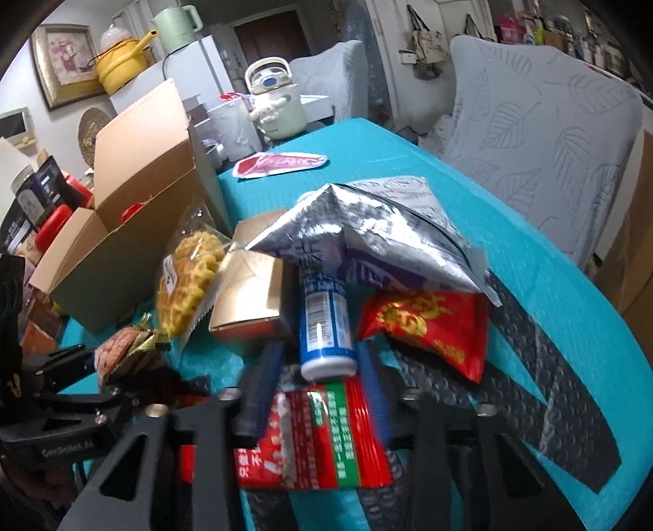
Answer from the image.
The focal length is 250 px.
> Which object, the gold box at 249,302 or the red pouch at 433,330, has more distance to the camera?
gold box
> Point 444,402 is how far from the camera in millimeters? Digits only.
101
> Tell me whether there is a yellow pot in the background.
Yes, there is.
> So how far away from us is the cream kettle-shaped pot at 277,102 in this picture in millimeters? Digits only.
381
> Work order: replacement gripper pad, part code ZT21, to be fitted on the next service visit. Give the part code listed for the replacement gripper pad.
ZT21
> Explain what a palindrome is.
A palindrome is a word or phrase that reads the same forwards and backwards, such as "level".
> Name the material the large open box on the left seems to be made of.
Cardboard
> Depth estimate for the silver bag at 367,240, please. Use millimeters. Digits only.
99
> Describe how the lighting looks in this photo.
The scene is lit by soft indoor light, with the gripper in the foreground looking quite dark.
